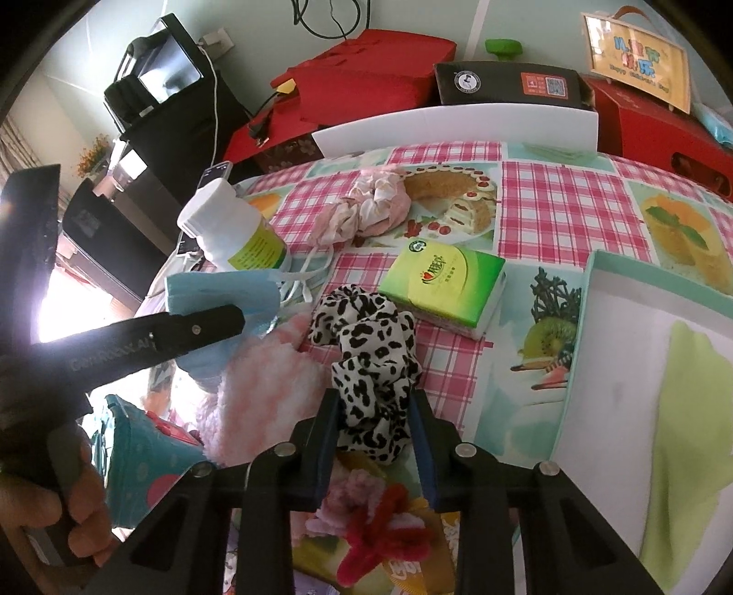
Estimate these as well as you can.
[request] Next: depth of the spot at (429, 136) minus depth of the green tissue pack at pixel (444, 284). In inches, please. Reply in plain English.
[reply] Just about 6.1 inches.
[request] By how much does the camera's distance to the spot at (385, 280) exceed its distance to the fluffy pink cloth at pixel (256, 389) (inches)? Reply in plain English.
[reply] Roughly 1.4 inches farther from the camera.
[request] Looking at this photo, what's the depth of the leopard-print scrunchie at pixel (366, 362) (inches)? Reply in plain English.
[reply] It's 4.7 inches away.
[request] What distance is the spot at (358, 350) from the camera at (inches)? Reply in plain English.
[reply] Approximately 4.8 inches.
